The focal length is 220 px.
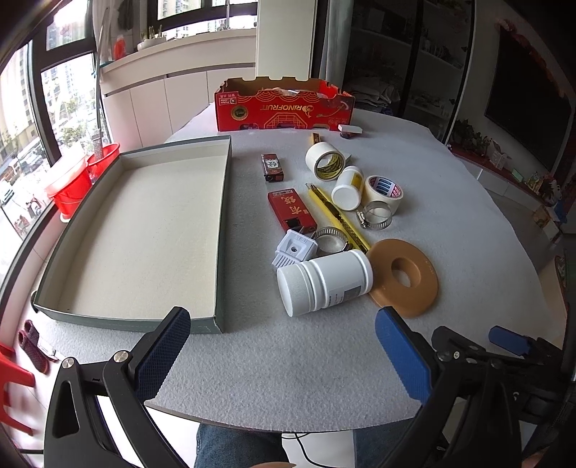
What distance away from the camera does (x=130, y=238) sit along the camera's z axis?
0.667 feet

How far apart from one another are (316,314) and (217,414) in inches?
4.36

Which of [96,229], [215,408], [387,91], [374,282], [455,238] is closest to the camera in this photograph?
[215,408]

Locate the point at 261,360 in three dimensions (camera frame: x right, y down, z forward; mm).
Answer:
(-15, 83, 145)

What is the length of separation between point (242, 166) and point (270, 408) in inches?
11.80

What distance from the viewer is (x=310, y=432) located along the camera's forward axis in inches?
4.37

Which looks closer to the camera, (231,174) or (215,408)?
(215,408)

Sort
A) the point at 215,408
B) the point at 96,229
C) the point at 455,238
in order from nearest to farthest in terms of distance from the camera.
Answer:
the point at 215,408 → the point at 96,229 → the point at 455,238

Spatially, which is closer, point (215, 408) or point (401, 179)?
point (215, 408)

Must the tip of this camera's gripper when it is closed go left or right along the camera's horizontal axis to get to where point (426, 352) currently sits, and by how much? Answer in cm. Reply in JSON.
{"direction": "right", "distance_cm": 5.6}

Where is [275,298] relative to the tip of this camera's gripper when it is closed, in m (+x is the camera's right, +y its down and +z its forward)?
(-0.006, 0.009, 0.049)

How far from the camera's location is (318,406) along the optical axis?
12.3 centimetres

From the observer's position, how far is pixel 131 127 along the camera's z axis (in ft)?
3.631

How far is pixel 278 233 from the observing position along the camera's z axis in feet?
0.744

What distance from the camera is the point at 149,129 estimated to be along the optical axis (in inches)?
45.04

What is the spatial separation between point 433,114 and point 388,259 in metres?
1.680

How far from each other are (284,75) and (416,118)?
1.020 m

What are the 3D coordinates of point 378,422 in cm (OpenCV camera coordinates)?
(7.0, 12.9, 11.1)

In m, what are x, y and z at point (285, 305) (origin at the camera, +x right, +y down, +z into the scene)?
(0.002, 0.046, 0.167)

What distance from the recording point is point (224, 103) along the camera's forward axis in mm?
356

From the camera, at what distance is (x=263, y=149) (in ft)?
1.155

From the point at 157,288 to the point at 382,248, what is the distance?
212 mm

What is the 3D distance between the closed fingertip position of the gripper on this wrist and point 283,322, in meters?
0.044

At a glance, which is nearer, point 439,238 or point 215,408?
point 215,408

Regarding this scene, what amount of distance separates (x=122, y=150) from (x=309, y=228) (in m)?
1.769

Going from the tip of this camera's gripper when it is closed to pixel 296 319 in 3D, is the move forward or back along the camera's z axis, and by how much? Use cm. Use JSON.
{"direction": "forward", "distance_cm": 3.8}

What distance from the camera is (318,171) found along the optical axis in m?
0.296
